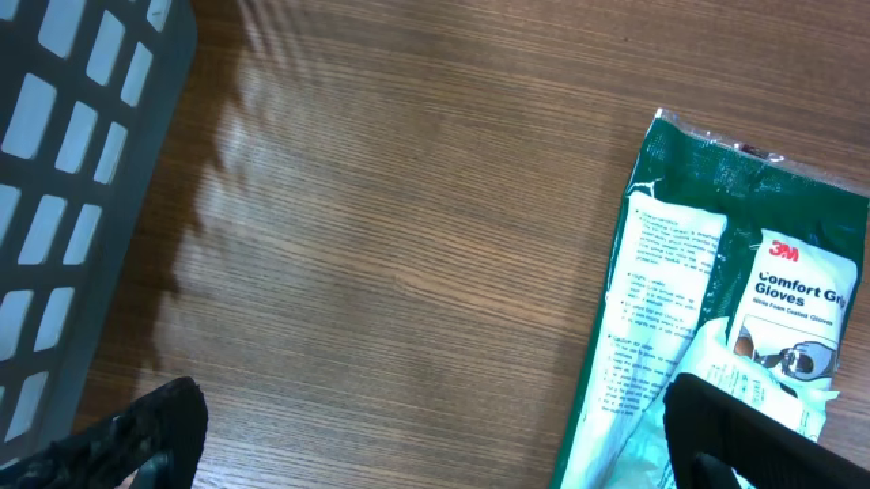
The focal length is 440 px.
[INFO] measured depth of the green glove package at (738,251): 0.231 m
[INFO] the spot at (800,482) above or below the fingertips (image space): below
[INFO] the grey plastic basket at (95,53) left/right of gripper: left
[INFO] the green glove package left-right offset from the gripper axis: right: 0.160 m
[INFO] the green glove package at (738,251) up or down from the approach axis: down
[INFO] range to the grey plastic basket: 0.165 m
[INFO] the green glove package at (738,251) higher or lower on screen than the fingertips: higher
